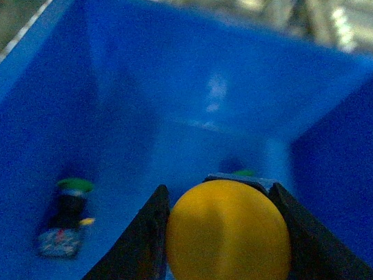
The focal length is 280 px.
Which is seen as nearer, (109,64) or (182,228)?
(182,228)

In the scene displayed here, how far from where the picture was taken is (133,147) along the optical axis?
0.382 metres

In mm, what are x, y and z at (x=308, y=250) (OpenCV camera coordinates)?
(31, 28, 70)

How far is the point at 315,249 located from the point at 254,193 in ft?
0.072

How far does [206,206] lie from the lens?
0.081m

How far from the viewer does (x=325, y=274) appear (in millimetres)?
64

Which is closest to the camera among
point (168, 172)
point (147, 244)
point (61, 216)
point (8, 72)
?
point (147, 244)

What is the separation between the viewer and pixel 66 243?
0.269 metres

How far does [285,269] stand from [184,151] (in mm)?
323

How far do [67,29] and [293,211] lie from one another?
0.834 ft

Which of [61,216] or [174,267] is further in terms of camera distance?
[61,216]

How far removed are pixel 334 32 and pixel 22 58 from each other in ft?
2.269

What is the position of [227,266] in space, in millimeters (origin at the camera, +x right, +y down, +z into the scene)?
(11, 34, 75)

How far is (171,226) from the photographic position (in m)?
0.084

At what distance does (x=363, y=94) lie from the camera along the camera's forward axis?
0.319 metres

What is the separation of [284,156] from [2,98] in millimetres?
369

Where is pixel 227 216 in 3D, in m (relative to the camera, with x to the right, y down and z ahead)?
(0.012, 0.022, 0.078)

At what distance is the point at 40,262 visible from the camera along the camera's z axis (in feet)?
0.917

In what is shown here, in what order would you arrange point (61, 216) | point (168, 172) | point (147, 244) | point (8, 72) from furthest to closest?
1. point (168, 172)
2. point (61, 216)
3. point (8, 72)
4. point (147, 244)

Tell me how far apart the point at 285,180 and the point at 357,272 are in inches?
14.26

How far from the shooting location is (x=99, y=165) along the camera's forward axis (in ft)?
1.170

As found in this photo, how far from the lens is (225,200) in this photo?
8.0cm

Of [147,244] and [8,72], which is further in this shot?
[8,72]
